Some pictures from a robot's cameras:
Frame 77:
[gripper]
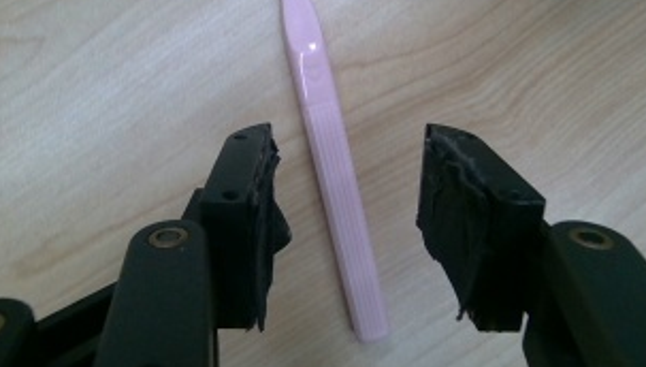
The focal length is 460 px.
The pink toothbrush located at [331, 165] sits 6.0 inches from the camera.
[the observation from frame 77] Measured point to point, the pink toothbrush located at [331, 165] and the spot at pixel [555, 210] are 3.4 inches apart.
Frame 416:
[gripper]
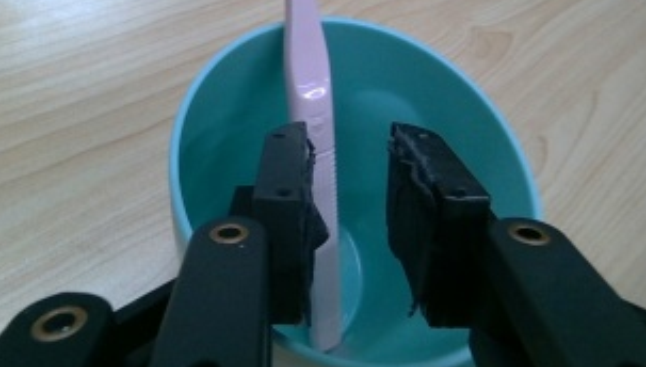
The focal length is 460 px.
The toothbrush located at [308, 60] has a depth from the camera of 4.2 inches.
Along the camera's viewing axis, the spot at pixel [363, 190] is 6.9 inches out.
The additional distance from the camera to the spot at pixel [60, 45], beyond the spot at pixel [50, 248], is 1.4 inches.
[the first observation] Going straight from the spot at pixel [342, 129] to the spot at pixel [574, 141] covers 3.4 inches.
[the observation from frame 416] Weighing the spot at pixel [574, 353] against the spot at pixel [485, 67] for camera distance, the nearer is the spot at pixel [574, 353].
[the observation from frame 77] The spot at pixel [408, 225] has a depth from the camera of 6.5 inches.
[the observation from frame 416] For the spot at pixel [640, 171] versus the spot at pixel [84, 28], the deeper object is the spot at pixel [640, 171].
